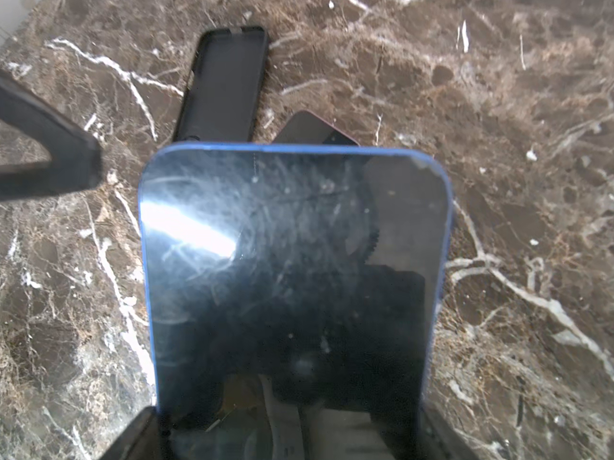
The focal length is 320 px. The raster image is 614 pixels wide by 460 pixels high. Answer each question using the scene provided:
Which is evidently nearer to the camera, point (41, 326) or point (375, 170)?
point (375, 170)

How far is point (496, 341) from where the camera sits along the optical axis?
0.670ft

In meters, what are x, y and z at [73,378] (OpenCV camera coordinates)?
(-0.200, 0.119, 0.259)

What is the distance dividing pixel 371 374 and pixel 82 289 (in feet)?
0.973

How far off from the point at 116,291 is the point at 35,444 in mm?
135

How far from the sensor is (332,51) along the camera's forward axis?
28.6 cm

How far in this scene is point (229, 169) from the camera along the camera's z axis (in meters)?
0.071

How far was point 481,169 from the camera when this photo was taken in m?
0.233

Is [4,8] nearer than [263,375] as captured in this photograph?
No

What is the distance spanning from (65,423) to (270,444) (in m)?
0.269

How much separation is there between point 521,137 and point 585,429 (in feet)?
0.559

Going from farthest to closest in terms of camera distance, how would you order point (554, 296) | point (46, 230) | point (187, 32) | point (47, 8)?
point (47, 8) → point (187, 32) → point (46, 230) → point (554, 296)

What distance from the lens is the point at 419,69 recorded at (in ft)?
0.864

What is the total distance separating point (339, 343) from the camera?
0.080 meters

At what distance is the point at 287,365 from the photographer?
8.1 cm

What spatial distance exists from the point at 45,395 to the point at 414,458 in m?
0.319

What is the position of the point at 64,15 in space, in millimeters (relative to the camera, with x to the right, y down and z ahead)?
(-305, -252, 389)

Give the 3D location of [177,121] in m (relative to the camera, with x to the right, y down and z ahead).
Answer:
(-0.123, -0.095, 0.297)

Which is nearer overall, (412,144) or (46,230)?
(412,144)

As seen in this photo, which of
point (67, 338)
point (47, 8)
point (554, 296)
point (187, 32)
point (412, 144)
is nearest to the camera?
point (554, 296)

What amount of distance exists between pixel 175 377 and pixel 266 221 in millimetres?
46

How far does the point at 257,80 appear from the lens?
0.290 metres

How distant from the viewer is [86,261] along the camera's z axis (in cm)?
28.7
